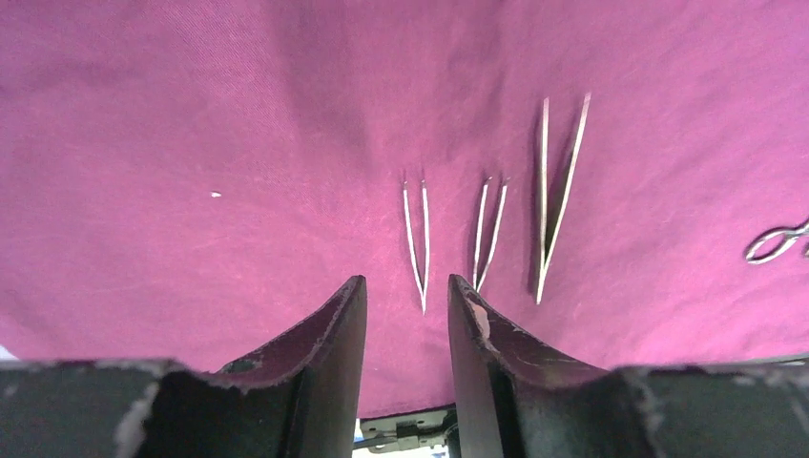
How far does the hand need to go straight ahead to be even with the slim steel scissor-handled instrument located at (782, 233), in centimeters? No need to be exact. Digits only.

7

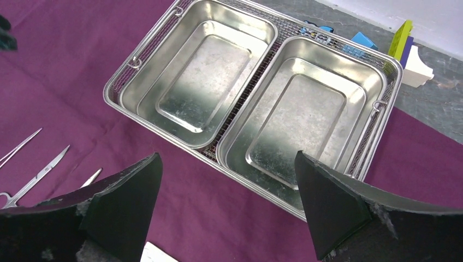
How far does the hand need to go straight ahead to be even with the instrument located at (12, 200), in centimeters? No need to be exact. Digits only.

6

